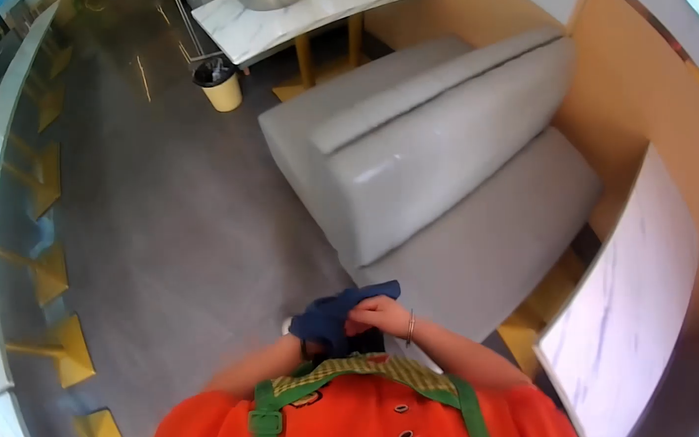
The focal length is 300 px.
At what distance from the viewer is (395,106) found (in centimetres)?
63.0

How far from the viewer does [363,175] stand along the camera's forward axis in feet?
2.000

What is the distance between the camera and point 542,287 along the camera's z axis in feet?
4.184

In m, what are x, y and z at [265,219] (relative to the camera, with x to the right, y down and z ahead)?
(-0.400, 0.007, 1.401)

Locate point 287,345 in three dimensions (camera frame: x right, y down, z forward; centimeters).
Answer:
(-8.6, 18.5, 40.7)

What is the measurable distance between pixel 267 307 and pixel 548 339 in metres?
1.078

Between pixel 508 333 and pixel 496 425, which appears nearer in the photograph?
pixel 496 425

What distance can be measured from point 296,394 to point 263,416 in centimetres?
4.5

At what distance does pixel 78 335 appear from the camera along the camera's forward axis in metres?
1.002

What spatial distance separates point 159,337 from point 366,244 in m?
1.089

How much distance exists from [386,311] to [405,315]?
30 millimetres

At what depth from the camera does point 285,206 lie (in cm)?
144.4

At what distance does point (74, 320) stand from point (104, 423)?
0.609 meters

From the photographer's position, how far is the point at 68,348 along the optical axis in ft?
3.123

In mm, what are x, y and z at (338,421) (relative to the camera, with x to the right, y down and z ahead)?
(-4, 161, 201)

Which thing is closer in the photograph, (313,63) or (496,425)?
(496,425)

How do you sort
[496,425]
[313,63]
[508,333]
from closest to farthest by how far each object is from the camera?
[496,425], [508,333], [313,63]

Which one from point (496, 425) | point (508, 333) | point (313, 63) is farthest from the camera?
point (313, 63)

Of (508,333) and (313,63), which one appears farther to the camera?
(313,63)

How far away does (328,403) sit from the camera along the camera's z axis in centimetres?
22.7

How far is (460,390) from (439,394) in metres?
0.026

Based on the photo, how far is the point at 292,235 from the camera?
54.38 inches

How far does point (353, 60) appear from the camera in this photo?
1608 millimetres
